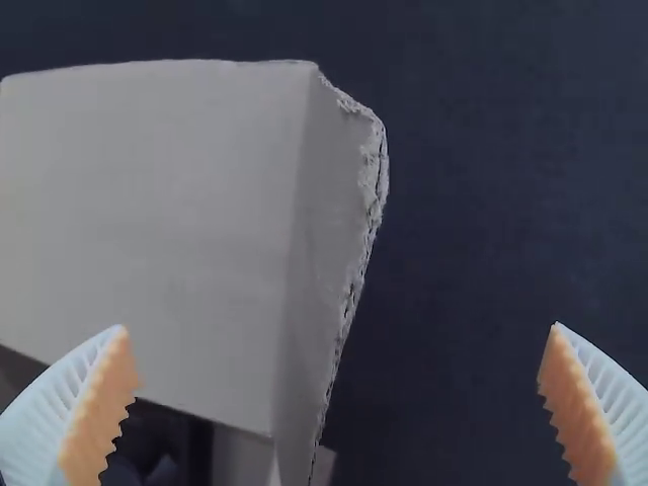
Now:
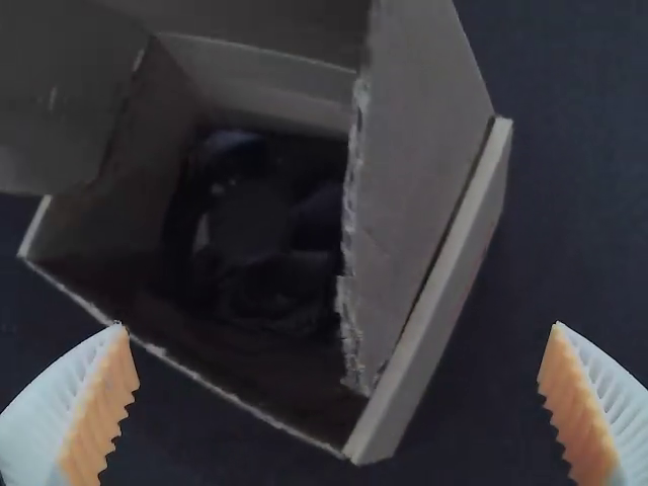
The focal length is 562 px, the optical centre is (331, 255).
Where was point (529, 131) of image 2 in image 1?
[352, 379]
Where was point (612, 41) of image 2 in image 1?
[453, 231]
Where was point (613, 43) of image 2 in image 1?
[454, 234]
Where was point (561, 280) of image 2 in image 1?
out of view
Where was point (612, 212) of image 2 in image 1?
[448, 453]
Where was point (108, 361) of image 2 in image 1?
on the gripper
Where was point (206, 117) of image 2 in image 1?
hidden
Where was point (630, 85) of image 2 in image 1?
[473, 290]
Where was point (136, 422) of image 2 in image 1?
out of view
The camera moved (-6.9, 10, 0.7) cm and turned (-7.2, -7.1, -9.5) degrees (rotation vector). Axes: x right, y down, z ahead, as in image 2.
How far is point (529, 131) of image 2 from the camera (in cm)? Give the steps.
In image 1: (352, 379)
Lens distortion: too large to triangulate
Depth ~ 28.1 cm
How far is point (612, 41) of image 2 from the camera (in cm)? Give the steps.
In image 1: (453, 231)
Lens distortion: too large to triangulate
Depth ~ 28.7 cm
